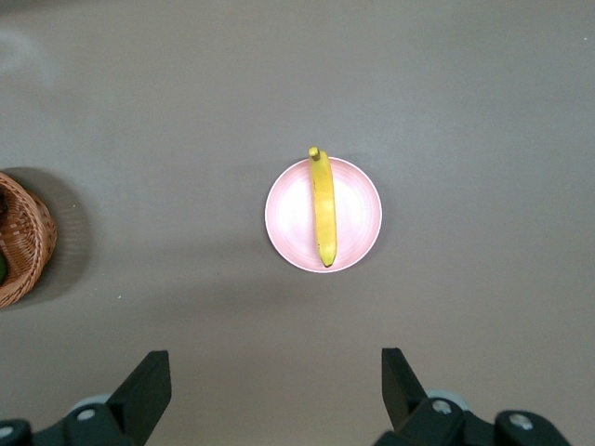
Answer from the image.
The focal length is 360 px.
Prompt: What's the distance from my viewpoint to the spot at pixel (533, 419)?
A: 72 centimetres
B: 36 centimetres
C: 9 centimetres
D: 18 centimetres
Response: C

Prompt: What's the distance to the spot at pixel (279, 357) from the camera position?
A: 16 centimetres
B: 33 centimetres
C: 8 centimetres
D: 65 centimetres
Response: D

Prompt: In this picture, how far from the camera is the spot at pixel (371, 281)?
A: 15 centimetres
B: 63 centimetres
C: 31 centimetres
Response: B

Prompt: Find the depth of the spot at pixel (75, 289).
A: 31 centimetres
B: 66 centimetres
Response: B

